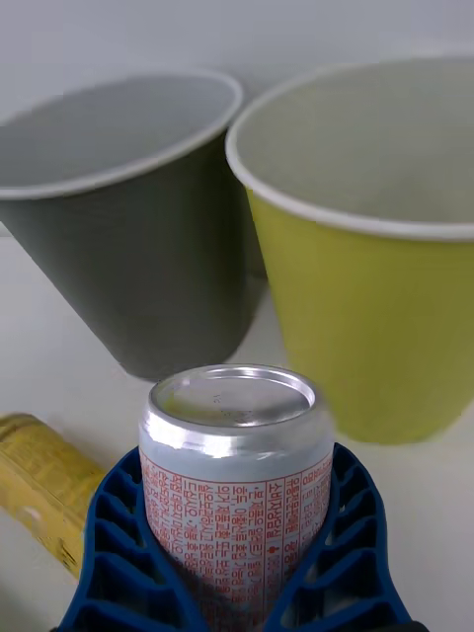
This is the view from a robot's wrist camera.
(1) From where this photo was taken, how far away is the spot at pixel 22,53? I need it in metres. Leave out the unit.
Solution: 0.368
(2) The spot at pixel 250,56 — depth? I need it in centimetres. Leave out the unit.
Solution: 30.2
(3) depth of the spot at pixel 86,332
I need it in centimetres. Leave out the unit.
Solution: 47.0
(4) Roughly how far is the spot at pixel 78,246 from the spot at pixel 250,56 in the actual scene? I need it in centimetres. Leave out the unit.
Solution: 20.3
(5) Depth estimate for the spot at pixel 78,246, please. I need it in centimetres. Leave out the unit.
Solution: 24.5
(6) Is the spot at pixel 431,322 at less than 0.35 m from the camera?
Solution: Yes
